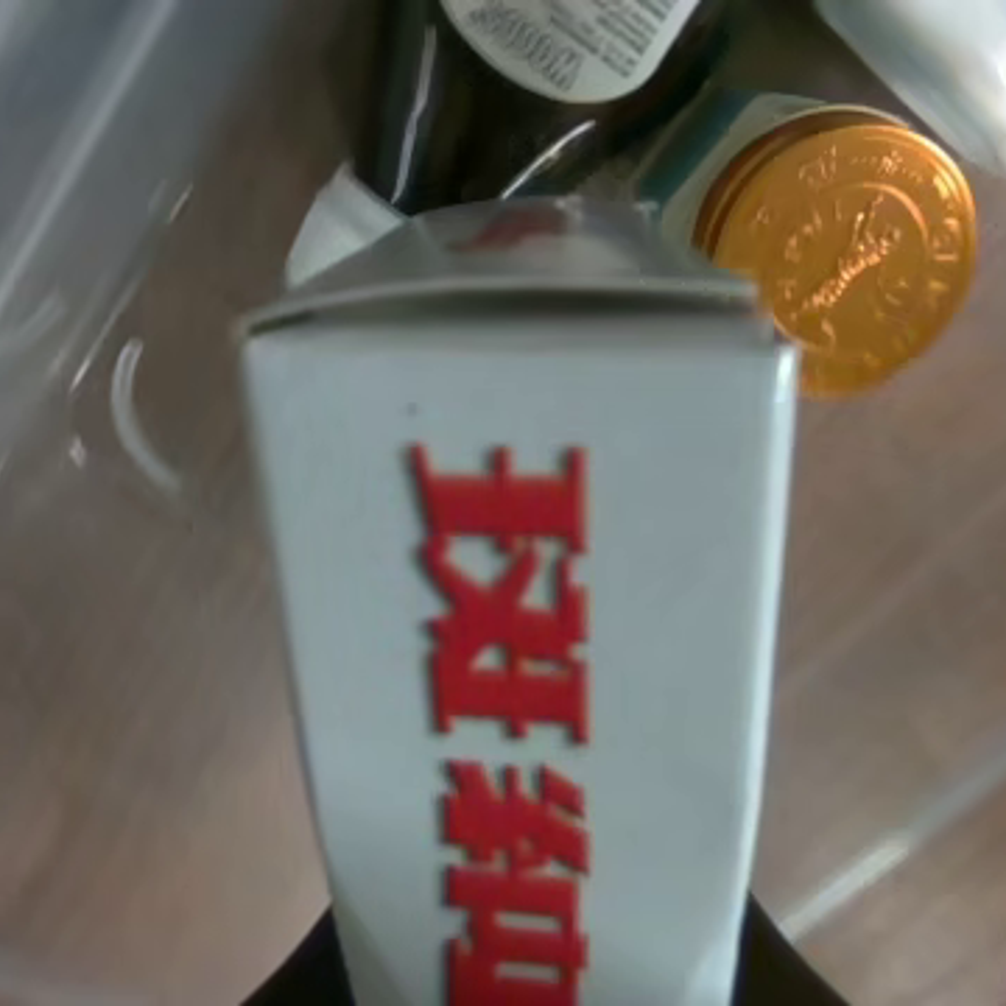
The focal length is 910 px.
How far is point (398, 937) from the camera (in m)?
0.071
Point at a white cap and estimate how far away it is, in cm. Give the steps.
Position in the image: (347, 219)
Edges: (288, 283), (372, 193)
Size in the image = sqrt((372 - 288)**2 + (283 - 193)**2) = 123 px
True size ~ 2.0 cm
Distance = focal length * true size / size in the image = 910 * 2.0 / 123 = 14.8 cm
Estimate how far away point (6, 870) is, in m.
0.239
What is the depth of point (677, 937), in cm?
6.9
